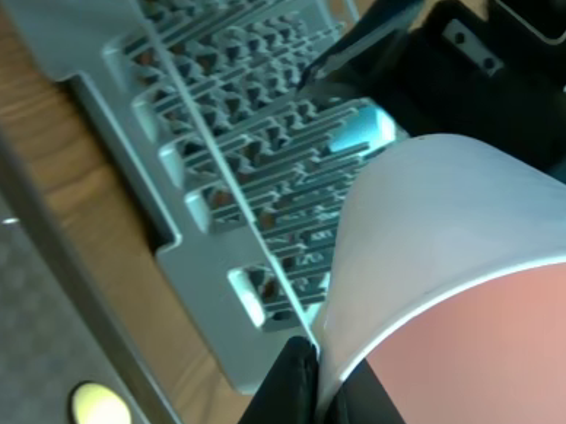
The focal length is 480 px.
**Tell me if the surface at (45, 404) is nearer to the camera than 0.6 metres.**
Yes

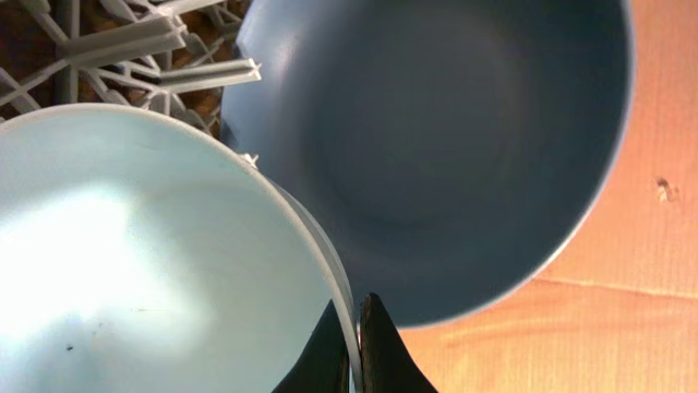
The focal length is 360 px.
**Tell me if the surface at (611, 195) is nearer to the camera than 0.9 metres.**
Yes

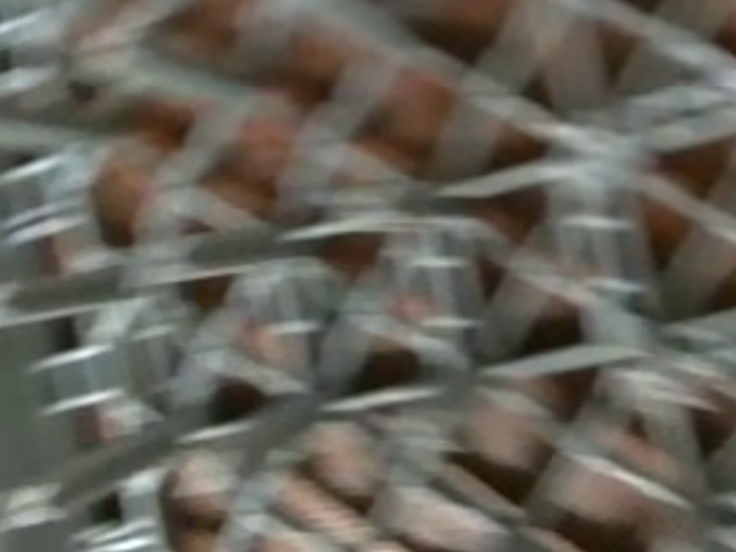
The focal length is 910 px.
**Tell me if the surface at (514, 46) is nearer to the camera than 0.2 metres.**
No

